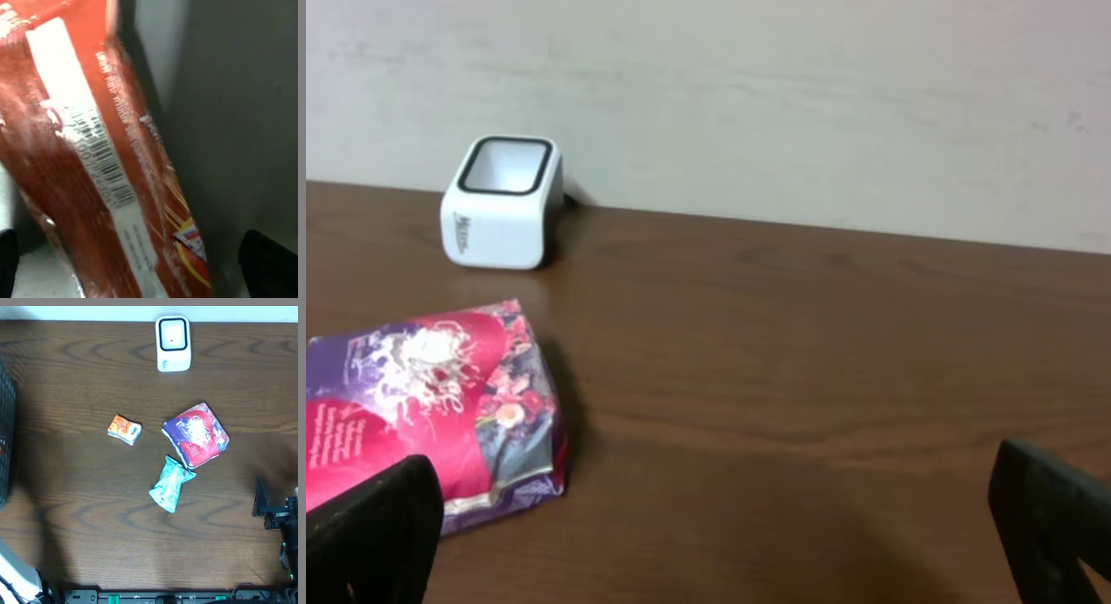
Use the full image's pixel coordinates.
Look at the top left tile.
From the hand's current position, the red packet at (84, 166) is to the left.
